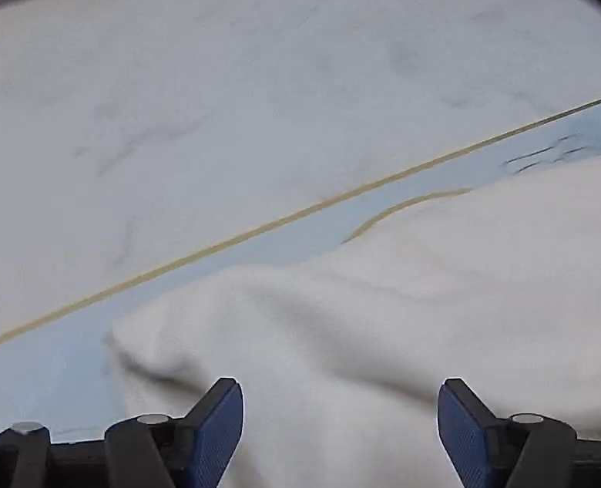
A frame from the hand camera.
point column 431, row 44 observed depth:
440 mm
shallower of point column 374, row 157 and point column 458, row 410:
point column 458, row 410
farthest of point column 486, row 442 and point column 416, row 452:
point column 416, row 452
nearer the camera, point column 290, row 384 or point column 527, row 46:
point column 290, row 384
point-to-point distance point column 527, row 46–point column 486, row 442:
451 mm
